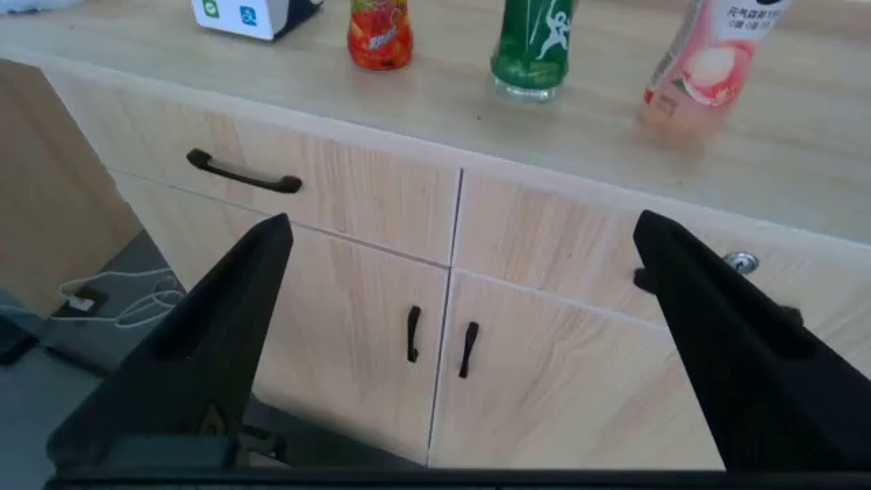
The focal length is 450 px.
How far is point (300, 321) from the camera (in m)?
0.726
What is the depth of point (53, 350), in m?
1.250
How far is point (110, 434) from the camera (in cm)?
6.4
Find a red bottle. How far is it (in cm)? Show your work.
Location: (379, 33)
Opposite edges: (347, 35), (413, 35)
Span in the image = 413 - 347 = 66 px
Physical span: about 6.2 cm
Distance from the camera = focal length * physical span / span in the image = 450 * 6.2 / 66 = 42.3 cm
